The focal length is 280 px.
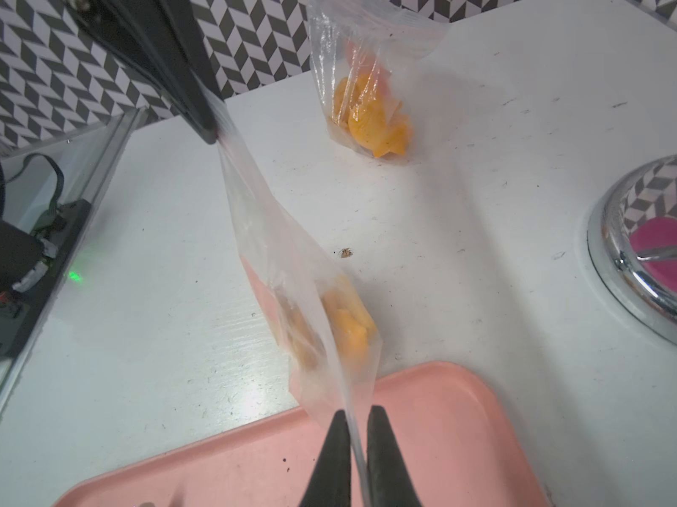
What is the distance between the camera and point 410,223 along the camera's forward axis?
262 mm

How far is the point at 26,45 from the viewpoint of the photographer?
0.46 meters

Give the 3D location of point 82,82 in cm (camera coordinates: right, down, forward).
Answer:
(-45.1, -28.0, 50.6)

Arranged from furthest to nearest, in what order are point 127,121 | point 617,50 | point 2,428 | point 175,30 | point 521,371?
point 127,121 → point 617,50 → point 2,428 → point 521,371 → point 175,30

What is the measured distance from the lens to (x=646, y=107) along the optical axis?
282 mm

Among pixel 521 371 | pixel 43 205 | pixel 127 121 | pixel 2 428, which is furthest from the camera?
pixel 127 121

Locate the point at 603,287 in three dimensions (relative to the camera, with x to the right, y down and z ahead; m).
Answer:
(0.184, 0.022, 0.197)

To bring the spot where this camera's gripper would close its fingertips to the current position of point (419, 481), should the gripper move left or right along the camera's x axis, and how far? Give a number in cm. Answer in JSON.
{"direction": "right", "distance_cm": 4.2}

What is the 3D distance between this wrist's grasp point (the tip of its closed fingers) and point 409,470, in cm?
10.1

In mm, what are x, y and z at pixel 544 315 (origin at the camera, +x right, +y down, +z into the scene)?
(143, 40, 197)

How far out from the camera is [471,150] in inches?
11.71

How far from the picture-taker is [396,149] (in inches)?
11.92

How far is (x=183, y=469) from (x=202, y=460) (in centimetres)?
1.4

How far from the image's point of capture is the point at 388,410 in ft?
0.59

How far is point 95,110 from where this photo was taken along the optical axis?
1.776 ft

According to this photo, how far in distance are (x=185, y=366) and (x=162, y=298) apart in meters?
0.08

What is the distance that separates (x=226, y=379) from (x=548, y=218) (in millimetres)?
287

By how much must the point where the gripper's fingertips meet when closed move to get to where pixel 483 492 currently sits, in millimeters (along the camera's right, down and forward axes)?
(74, 66, 57)

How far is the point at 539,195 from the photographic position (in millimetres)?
251

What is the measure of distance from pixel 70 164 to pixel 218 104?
0.55m

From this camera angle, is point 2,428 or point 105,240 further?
point 105,240

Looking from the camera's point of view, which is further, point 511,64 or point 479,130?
point 511,64

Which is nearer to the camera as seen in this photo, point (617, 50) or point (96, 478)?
point (96, 478)

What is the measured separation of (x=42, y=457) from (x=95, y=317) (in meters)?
0.11

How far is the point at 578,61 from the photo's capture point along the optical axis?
13.48 inches

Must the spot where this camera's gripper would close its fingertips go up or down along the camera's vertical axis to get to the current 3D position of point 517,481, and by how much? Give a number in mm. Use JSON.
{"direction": "down", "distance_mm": 60}

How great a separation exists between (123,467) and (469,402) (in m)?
0.24
